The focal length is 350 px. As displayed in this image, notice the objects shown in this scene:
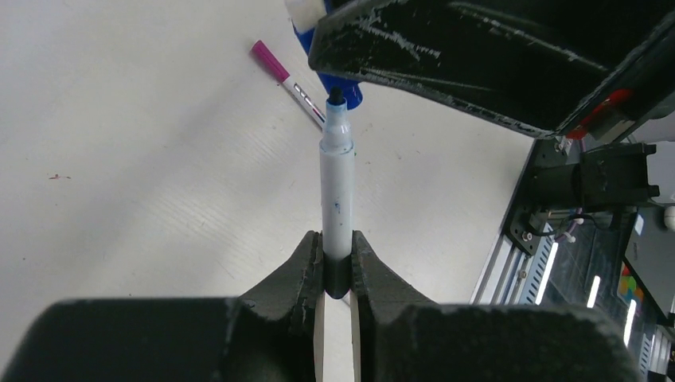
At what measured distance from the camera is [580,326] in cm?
3.2

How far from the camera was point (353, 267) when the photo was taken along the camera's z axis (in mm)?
110

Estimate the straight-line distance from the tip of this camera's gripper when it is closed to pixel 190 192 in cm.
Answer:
17.8

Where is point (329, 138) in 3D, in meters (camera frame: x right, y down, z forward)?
(-0.003, -0.015, 0.092)

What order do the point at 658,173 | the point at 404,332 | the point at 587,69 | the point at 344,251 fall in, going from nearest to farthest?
1. the point at 404,332
2. the point at 587,69
3. the point at 344,251
4. the point at 658,173

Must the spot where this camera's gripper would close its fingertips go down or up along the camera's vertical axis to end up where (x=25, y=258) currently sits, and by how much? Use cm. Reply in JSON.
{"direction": "down", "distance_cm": 2.4}

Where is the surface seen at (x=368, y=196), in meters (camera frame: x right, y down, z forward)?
(0.027, 0.002, 0.364)

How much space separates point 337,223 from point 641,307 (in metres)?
0.804

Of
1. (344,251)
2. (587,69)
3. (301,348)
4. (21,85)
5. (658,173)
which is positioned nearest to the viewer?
(301,348)

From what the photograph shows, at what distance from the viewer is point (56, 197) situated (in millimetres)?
235

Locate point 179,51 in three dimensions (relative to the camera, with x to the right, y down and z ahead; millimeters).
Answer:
(-134, -118, 283)

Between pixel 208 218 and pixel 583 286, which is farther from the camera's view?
pixel 583 286

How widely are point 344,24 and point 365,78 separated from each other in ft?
0.049

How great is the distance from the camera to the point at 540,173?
49.3 centimetres

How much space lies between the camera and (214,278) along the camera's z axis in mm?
281

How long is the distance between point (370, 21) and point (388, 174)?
30.5 centimetres

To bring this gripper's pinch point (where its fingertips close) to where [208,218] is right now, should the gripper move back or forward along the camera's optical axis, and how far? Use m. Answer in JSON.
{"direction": "forward", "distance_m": 0.134}

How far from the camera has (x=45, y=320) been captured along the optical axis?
1.31 inches

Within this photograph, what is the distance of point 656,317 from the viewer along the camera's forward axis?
668 millimetres

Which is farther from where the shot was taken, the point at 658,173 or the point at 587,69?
the point at 658,173

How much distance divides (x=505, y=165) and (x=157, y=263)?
0.442 metres

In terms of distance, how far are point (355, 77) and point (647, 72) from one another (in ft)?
0.238

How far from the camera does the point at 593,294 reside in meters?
0.565

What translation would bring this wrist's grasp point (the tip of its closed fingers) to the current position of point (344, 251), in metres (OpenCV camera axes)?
(0.002, 0.001, -0.034)

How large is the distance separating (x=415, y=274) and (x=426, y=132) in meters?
0.166

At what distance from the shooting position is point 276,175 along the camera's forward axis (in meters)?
0.316

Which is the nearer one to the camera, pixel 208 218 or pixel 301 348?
pixel 301 348
